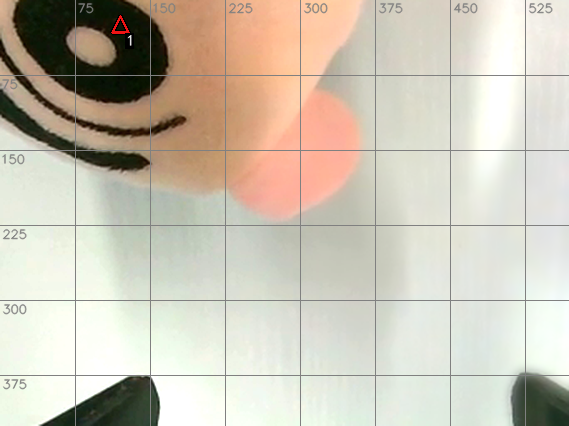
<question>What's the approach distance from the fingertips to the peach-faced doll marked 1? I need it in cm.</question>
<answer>About 1.6 cm.</answer>
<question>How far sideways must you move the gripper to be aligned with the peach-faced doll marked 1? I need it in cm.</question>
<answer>3.3 cm to the left.</answer>
